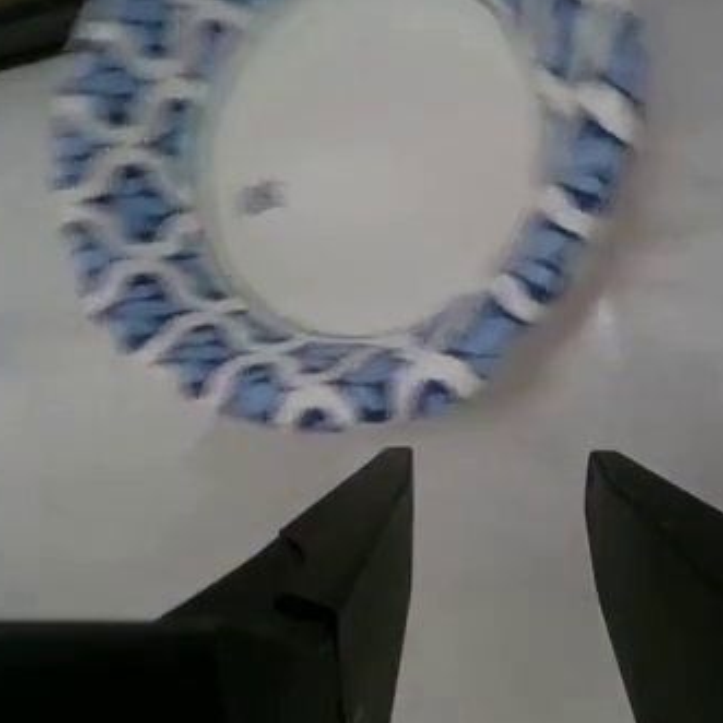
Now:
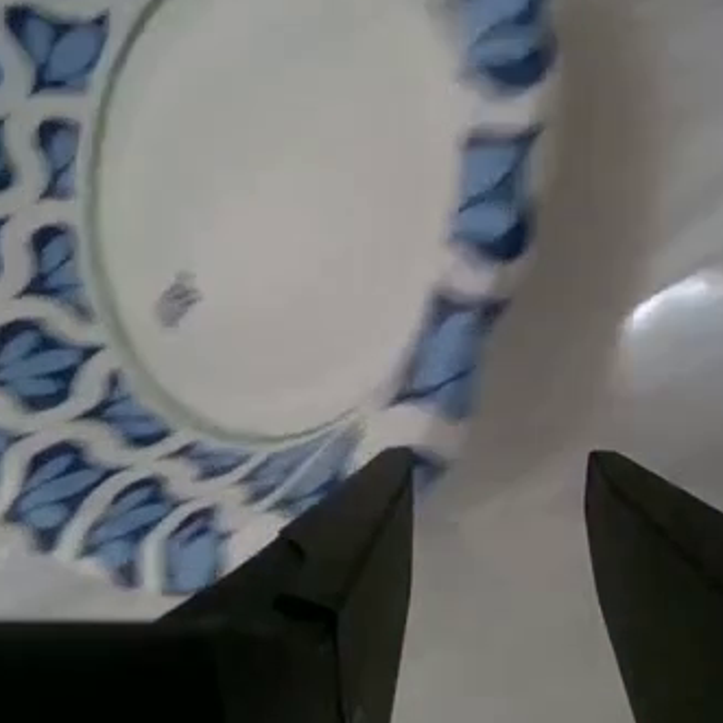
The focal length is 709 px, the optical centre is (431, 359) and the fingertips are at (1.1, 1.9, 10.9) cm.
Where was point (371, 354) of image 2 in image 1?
[408, 302]
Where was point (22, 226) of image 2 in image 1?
[165, 91]
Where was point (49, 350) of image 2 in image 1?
[150, 197]
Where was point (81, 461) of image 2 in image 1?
[164, 294]
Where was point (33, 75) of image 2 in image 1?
out of view
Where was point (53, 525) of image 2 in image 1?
[139, 335]
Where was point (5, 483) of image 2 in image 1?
[103, 291]
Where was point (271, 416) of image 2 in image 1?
[313, 313]
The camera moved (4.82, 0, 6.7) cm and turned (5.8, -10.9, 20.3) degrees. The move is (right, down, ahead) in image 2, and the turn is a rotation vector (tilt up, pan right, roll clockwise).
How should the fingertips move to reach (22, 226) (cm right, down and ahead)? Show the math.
Same point in image 1: (165, 91)
Lens distortion: small
Without the rotation = (165, 91) rotated by (-5.8, 10.9, -20.3) degrees = (256, 258)
Shift in x = 256 - 22 = 234 px
Pixels from centre = 256 - 431 = -175 px
Depth = (focal length * move right - pixels from centre * move ahead) / shift = (709 * 4.82 - (-175) * 6.7) / 234 = (3417.38 - (-1172.5)) / 234 = 4589.88 / 234 = 19.6 cm
Right of the camera = (x - centre x) * depth / focal length = (22 - 431) * 19.6 / 709 = -11.3 cm
Down from the camera = (y - centre y) * depth / focal length = (226 - 359) * 19.6 / 709 = -3.7 cm
From the fingertips = (right, down, depth) - fingertips = (-11.3, -3.7, 19.6) - (1.1, 1.9, 10.9) = (-12.4, -5.6, 8.7) cm
Would closing now pinch that exact spot? no
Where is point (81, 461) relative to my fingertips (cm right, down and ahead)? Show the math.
Same point in image 1: (164, 294)
Lens distortion: small
Without the rotation = (164, 294) rotated by (-5.8, 10.9, -20.3) degrees = (313, 435)
Shift in x = 313 - 81 = 232 px
Pixels from centre = 313 - 431 = -118 px
Depth = (focal length * move right - pixels from centre * move ahead) / shift = (709 * 4.82 - (-118) * 6.7) / 232 = (3417.38 - (-790.6)) / 232 = 4207.98 / 232 = 18.1 cm
Right of the camera = (x - centre x) * depth / focal length = (81 - 431) * 18.1 / 709 = -8.9 cm
Down from the camera = (y - centre y) * depth / focal length = (461 - 359) * 18.1 / 709 = 2.6 cm
From the fingertips = (right, down, depth) - fingertips = (-8.9, 2.6, 18.1) - (1.1, 1.9, 10.9) = (-10.0, 0.7, 7.2) cm
Would closing now pinch that exact spot? no
